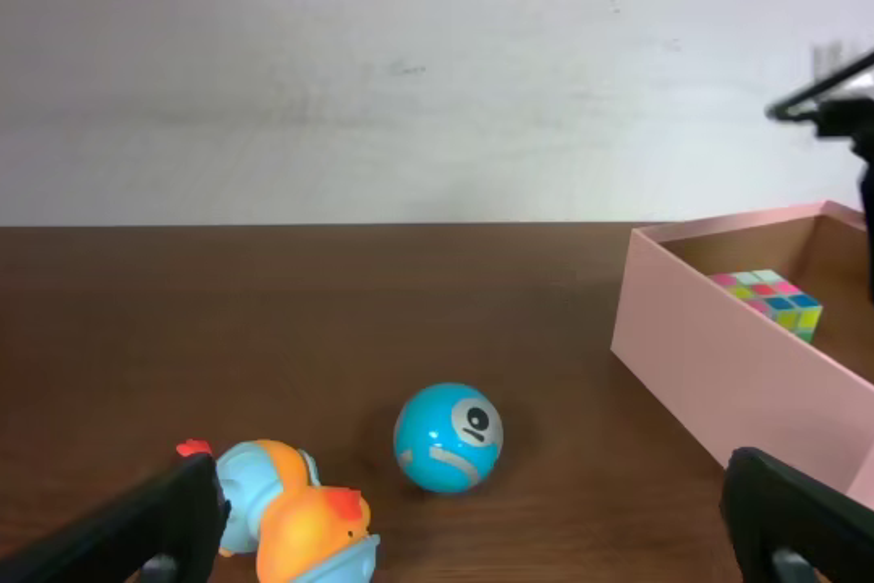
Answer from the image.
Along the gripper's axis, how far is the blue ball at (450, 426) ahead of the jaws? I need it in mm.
134 mm
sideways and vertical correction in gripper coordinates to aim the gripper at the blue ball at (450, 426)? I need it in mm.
13 mm left, then 102 mm down
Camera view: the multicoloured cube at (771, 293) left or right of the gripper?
Right
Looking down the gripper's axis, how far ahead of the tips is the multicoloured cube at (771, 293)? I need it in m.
0.259 m
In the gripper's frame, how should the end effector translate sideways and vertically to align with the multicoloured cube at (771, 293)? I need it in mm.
206 mm right, then 90 mm down
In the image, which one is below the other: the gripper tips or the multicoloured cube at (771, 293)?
The gripper tips
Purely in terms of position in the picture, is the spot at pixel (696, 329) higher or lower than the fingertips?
Higher
